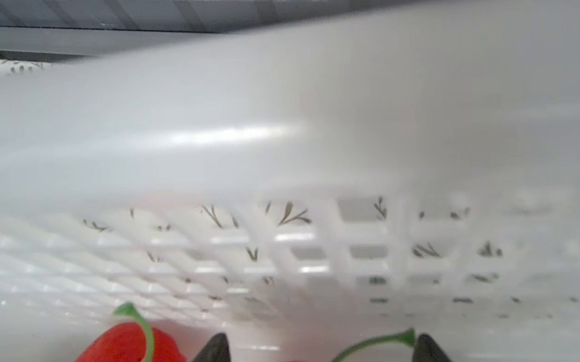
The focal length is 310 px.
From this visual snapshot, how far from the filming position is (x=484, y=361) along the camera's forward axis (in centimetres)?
9.8

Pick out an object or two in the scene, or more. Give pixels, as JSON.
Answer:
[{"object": "white basket", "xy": [326, 117]}]

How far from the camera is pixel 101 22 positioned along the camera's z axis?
0.24 m

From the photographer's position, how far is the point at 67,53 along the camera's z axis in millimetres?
228

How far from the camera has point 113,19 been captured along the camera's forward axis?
0.758 ft

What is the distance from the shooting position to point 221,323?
0.404ft

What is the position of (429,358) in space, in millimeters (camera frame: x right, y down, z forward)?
(37, 44, 81)

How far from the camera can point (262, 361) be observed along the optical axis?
0.389 ft

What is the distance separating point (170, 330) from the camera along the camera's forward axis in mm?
129

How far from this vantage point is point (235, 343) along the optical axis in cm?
12.3
